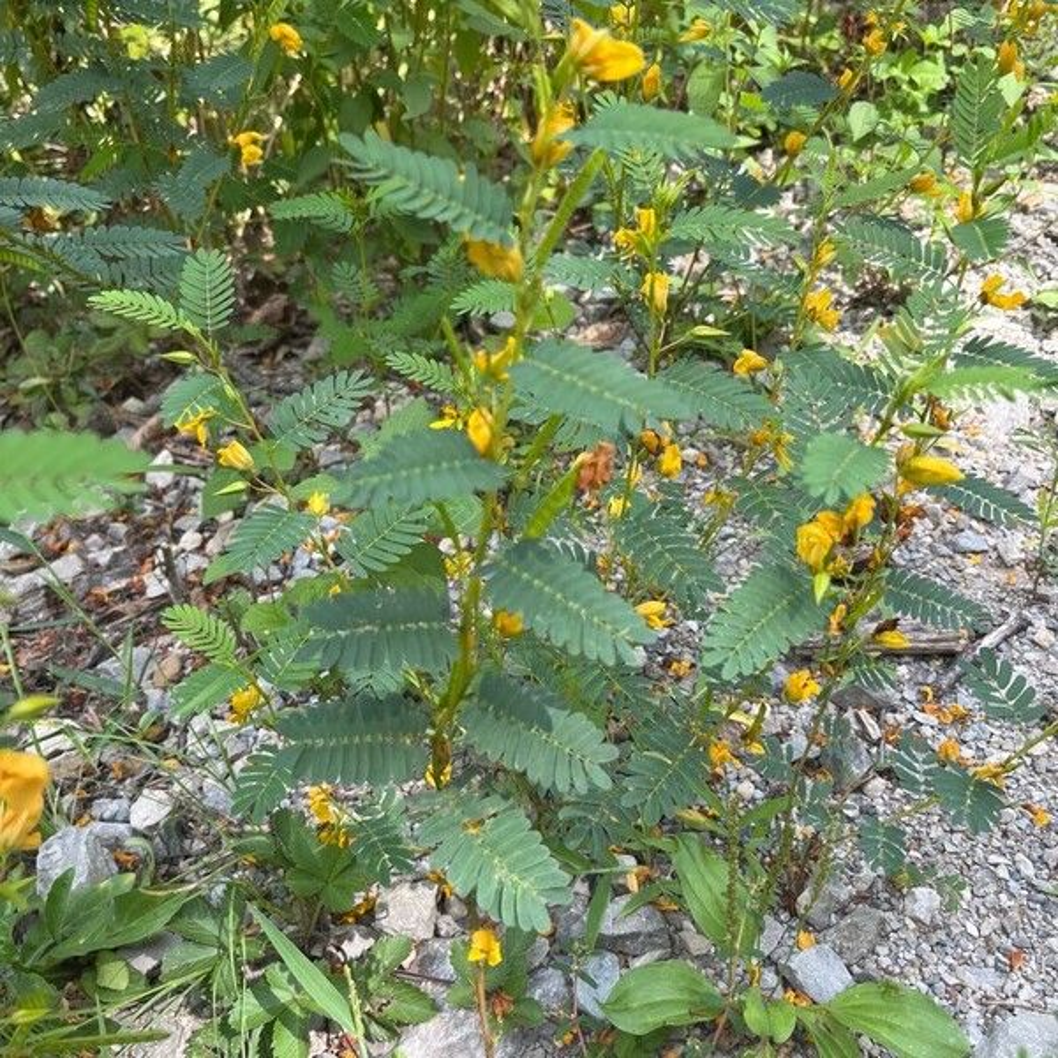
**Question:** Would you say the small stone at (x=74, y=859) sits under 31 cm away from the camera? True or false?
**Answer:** False.

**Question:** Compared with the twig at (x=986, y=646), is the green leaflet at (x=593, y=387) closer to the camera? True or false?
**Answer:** True.

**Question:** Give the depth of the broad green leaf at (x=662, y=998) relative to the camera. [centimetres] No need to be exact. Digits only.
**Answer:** 67

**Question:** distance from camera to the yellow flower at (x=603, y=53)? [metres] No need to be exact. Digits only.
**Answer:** 0.51

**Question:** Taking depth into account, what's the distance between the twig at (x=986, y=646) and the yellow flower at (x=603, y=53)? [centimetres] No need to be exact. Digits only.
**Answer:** 42

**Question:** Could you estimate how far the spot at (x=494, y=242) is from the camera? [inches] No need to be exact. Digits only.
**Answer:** 21

